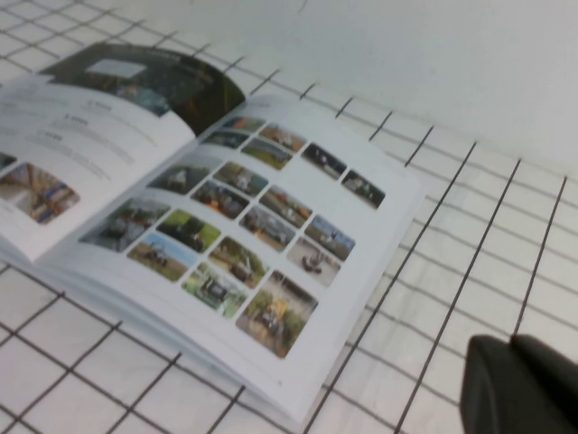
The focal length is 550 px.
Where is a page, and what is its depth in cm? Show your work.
Pixel: (256, 244)
Edges: (158, 171), (365, 301)
Span in pixels = sqrt((365 - 158)**2 + (301 - 171)**2) = 244 px
True span ~ 19.8 cm
Depth = focal length * true span / span in pixels = 550 * 19.8 / 244 = 44.6 cm
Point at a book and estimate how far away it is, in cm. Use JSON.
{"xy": [231, 221], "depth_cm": 41.3}
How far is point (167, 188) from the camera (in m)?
0.43
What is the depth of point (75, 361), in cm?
35.4
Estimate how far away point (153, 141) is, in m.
0.48
